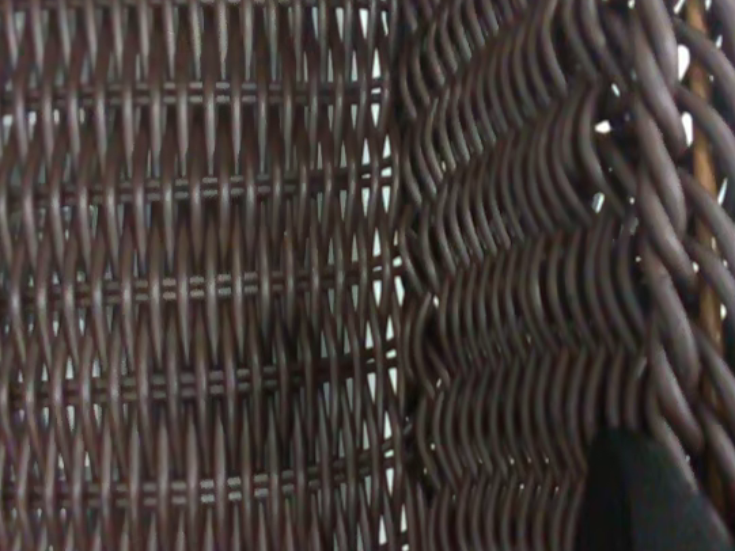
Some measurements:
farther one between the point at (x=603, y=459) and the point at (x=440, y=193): the point at (x=440, y=193)
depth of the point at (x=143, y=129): 243 mm
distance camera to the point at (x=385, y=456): 235 mm
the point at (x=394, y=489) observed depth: 232 mm
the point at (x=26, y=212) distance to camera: 238 mm
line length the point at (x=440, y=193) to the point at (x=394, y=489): 84 mm
